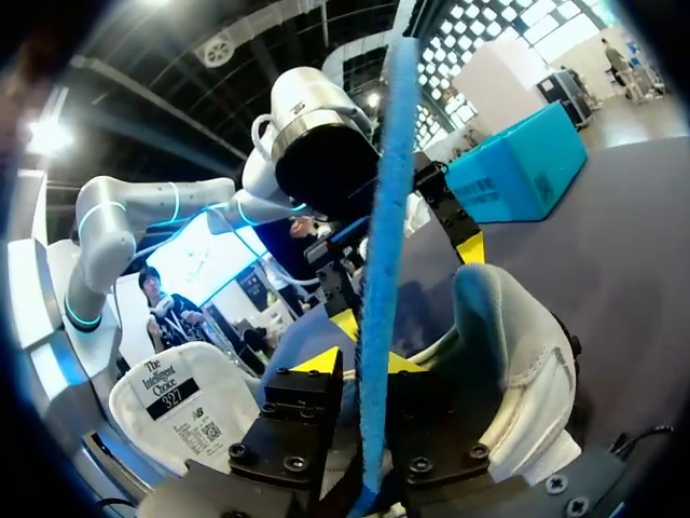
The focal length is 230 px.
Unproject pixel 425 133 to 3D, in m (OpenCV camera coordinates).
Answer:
(2.200, -4.477, 6.553)

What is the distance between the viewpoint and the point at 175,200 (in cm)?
37.8

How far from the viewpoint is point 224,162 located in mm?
4924

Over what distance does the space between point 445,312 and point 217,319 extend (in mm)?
3187

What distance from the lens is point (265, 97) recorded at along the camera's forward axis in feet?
13.464

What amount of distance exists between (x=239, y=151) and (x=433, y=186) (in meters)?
6.946

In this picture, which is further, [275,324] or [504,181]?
[275,324]

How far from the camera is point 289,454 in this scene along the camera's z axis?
0.154 feet

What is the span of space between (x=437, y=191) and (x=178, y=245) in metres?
2.058

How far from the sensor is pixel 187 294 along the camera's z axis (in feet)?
4.826

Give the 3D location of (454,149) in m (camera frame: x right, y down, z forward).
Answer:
(2.953, -3.641, 6.041)

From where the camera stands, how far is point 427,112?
6.120m

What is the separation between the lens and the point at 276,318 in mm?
3950

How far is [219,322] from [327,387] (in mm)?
3271

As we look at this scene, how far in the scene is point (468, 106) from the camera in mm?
4643

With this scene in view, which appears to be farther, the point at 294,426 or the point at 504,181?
the point at 504,181

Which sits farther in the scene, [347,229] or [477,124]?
[477,124]

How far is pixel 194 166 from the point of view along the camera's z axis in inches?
162.45

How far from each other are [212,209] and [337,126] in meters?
0.551

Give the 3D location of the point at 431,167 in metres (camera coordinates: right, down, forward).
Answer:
(0.052, -0.071, 0.150)

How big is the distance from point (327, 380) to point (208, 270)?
1921 mm

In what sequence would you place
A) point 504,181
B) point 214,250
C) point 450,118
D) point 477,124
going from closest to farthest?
point 504,181 → point 214,250 → point 477,124 → point 450,118

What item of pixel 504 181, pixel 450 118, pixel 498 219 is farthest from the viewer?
pixel 450 118
